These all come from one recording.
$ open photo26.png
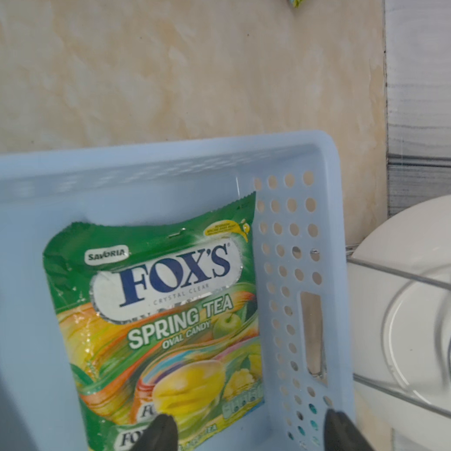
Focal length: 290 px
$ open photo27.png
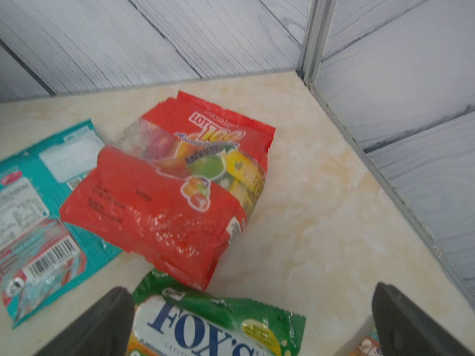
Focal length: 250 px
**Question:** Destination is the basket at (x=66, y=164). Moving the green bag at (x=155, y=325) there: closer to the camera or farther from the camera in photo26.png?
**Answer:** closer

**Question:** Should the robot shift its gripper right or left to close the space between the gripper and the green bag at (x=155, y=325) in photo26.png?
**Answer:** left

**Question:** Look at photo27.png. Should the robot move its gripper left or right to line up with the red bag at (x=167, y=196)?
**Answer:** left

